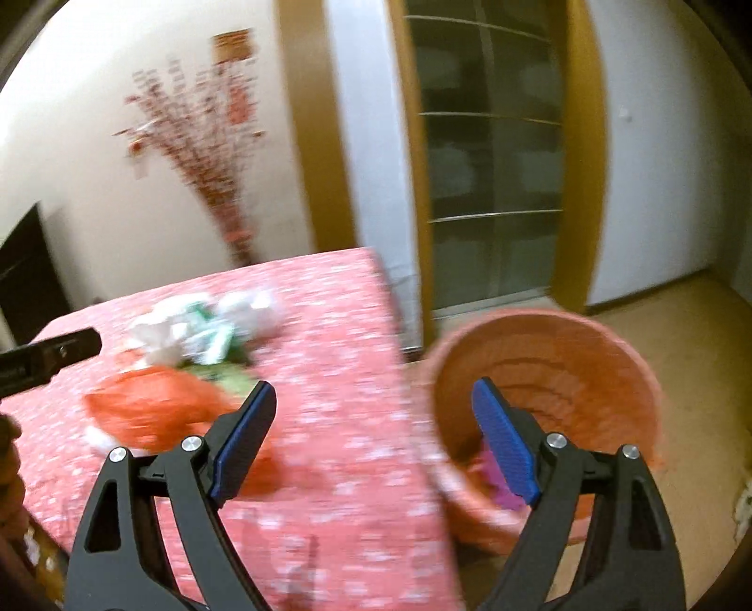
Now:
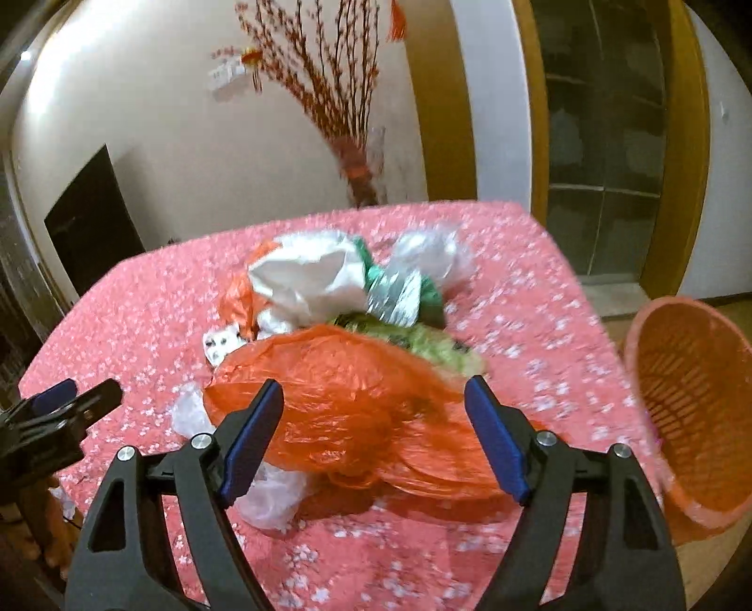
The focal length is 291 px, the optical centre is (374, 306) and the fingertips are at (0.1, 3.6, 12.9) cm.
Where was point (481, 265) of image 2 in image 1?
[303, 311]
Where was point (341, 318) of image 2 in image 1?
[183, 362]
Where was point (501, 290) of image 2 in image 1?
[311, 330]
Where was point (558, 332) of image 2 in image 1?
[345, 361]
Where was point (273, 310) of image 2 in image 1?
[146, 358]
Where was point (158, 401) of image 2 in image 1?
[81, 428]
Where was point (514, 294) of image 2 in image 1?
[320, 333]
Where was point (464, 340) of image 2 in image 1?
[262, 373]
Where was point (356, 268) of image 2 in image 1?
[180, 327]
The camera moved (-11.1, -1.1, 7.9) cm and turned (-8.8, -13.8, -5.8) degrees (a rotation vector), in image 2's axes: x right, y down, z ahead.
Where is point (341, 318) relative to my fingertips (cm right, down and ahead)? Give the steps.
Same point in image 1: (183, 362)
Lens distortion: too large to triangulate
Depth by eye ~ 22.1 cm
Right of the camera = (x - centre x) * depth / focal length = (341 - 374) * 22.1 / 291 = -2.5 cm
Down from the camera = (y - centre y) * depth / focal length = (318 - 306) * 22.1 / 291 = 0.9 cm
Offset = (right, down, depth) - fingertips = (-2.5, 0.9, 22.1) - (0.1, 3.6, 12.9) = (-2.6, -2.7, 9.2) cm
Would the fingertips close on that exact spot? no
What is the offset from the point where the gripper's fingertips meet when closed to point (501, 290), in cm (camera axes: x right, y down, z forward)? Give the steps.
Same point in image 1: (311, 330)
Lens distortion: too large to triangulate
Depth by eye ~ 24.9 cm
Right of the camera ~ 11.7 cm
Down from the camera ~ -1.5 cm
Offset = (right, down, depth) - fingertips = (11.7, -1.5, 24.9) - (0.1, 3.6, 12.9) = (11.6, -5.1, 12.0) cm
Would the fingertips close on that exact spot? no
